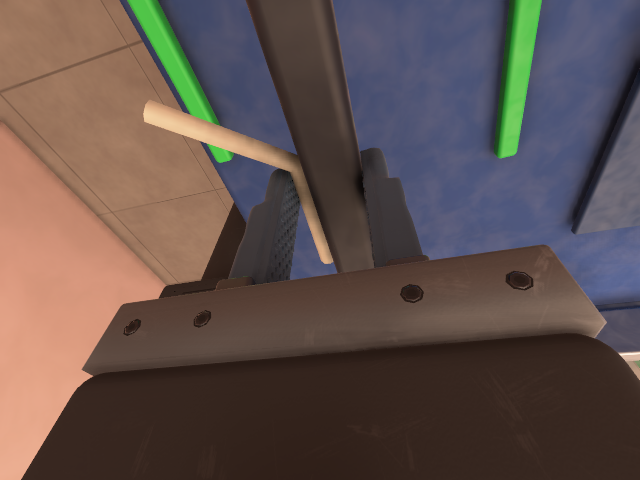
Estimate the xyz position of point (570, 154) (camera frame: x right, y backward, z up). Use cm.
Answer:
(36.9, -42.9, 12.6)

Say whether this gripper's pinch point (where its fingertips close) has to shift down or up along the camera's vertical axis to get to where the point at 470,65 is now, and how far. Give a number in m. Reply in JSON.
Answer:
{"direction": "up", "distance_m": 0.180}

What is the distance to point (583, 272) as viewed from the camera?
604 millimetres

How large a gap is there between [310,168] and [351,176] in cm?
1.8

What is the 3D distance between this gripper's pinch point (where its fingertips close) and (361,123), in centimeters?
29.5

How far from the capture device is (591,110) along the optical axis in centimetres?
38.6

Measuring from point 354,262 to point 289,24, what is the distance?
0.11 metres

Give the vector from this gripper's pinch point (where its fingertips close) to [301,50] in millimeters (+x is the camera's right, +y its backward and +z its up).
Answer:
(-10, 56, 28)

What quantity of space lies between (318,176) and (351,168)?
0.048 ft

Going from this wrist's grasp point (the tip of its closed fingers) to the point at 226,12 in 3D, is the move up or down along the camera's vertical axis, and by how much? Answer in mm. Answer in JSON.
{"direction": "up", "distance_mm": 224}

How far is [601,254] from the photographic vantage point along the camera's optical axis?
0.57 meters

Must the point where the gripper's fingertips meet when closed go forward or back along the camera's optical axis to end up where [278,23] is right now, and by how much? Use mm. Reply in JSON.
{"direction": "back", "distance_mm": 61}

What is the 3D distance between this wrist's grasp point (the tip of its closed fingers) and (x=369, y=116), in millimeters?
294

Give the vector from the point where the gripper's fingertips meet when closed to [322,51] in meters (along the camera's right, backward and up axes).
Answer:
(-0.004, 0.056, 0.028)

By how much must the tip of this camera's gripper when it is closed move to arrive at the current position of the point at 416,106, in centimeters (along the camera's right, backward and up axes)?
(12.5, -24.1, 14.6)

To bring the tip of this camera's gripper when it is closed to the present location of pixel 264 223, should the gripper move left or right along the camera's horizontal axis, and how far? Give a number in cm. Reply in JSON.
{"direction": "left", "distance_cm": 2.7}

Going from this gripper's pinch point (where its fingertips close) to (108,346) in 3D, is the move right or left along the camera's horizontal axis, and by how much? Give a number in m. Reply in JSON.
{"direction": "left", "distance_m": 0.058}

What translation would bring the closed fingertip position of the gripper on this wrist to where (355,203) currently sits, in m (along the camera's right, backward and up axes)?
(0.012, 0.015, -0.016)

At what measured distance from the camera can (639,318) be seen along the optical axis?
2.029ft

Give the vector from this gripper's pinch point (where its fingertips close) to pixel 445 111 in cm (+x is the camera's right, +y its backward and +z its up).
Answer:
(16.5, -24.4, 14.0)
